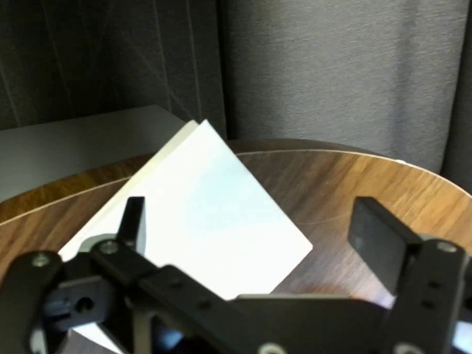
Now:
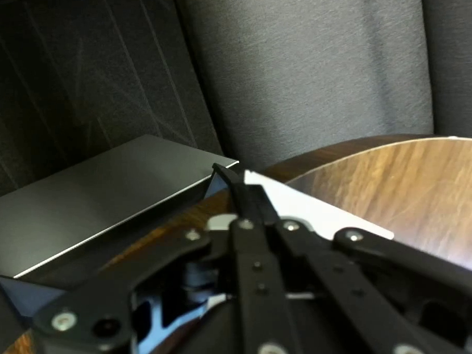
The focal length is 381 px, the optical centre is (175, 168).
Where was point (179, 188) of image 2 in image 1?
hidden
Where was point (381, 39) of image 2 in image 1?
[410, 66]
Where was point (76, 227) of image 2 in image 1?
[60, 175]
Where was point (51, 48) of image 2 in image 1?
out of view
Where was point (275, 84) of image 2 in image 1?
[291, 85]
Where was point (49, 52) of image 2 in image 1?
[79, 0]
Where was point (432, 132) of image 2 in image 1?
[439, 170]
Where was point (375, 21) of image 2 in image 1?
[409, 46]
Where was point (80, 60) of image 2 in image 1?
[108, 16]
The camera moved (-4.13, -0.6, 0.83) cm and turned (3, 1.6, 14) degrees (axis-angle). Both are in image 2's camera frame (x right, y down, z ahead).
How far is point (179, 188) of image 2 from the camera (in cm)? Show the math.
Match in image 1: hidden, so can't triangulate
Depth ≈ 72.4 cm
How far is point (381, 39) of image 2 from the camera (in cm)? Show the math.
Match in image 1: (410, 66)
Lens distortion: small
With the camera's turn undone = (410, 66) rotated by (-3, -1.6, -14) degrees = (364, 38)
Disparity in x = 364 - 381 = -17 px
Pixels from centre = 364 - 175 = 189 px
Depth = (focal length * move right - pixels from centre * move ahead) / disparity = (381 * (-4.13) - 189 * 0.83) / (-17) = (-1573.53 - 156.87) / (-17) = -1730.4 / (-17) = 101.8 cm
